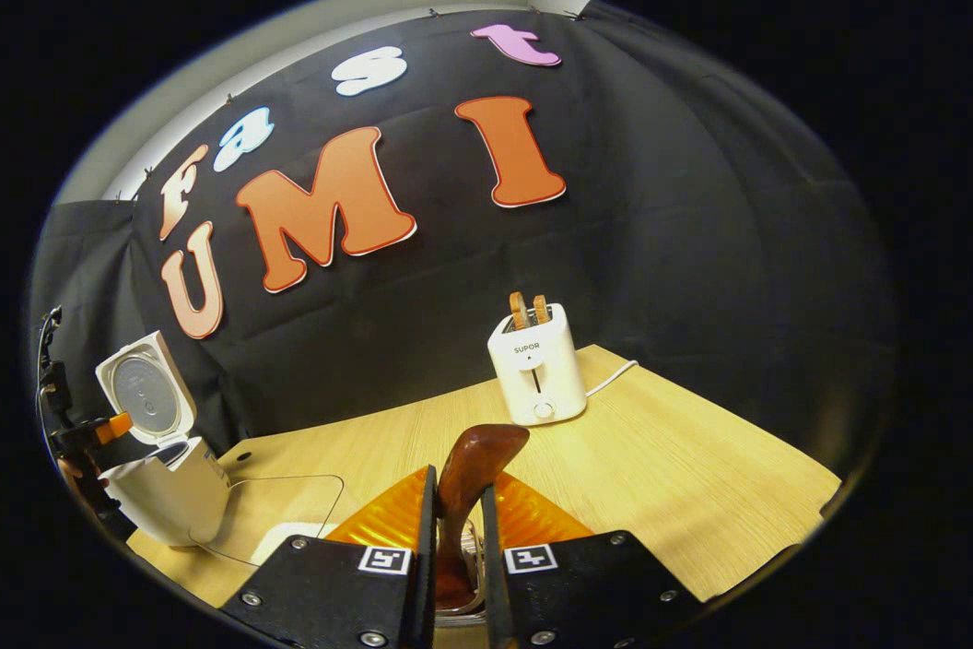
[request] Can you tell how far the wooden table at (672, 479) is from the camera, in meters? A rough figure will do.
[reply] 0.24 m, roughly.
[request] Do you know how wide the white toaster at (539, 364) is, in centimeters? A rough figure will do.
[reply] 13 cm, roughly.
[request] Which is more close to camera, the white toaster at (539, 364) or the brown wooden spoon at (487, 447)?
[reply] The brown wooden spoon is the nearer one.
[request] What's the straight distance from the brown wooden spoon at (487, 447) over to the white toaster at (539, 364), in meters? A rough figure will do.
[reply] I'd say 0.35 m.
